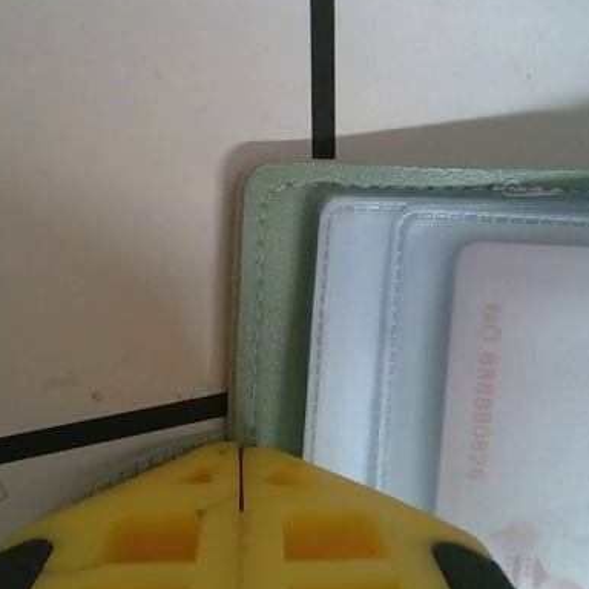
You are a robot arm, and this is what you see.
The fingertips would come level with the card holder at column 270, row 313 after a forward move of 8 millimetres.
